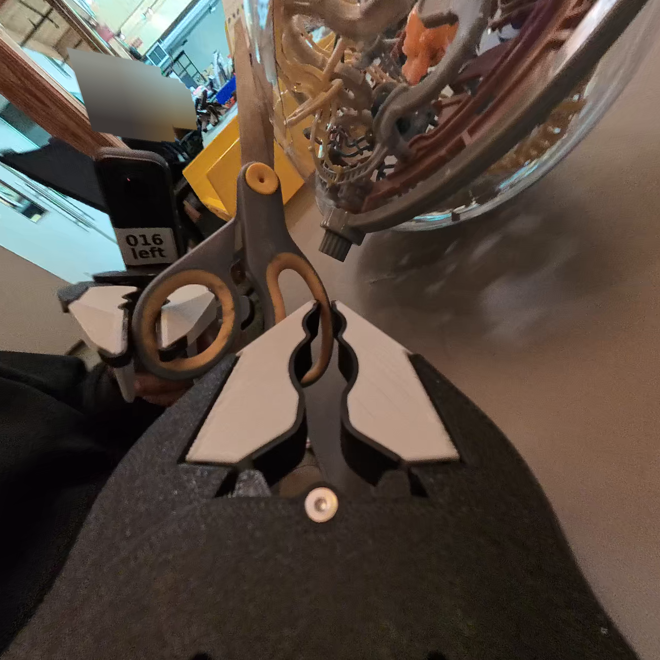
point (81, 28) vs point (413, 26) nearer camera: Point (413, 26).
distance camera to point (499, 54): 0.080 m.
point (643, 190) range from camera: 0.151 m.
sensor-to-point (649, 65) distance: 0.192 m.
